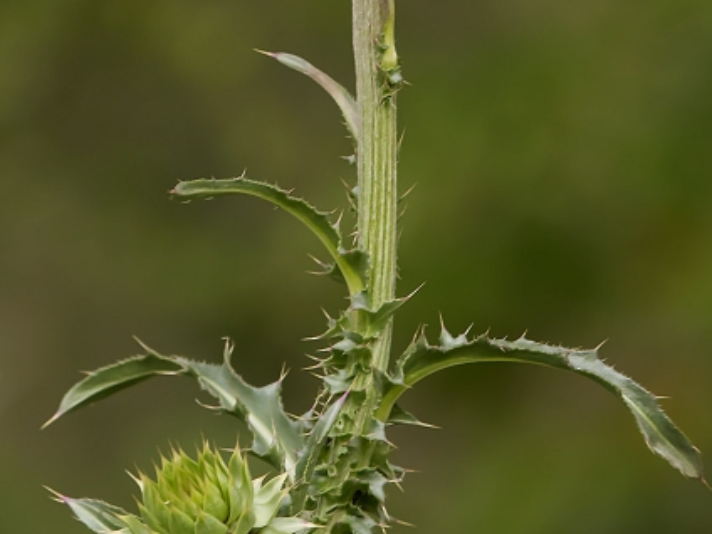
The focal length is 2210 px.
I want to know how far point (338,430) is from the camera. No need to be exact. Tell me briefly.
The estimated depth of point (338,430) from the camera is 0.30 meters.

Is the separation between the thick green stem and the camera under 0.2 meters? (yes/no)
no

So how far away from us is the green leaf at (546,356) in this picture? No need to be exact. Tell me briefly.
The green leaf at (546,356) has a depth from the camera of 0.29 meters.

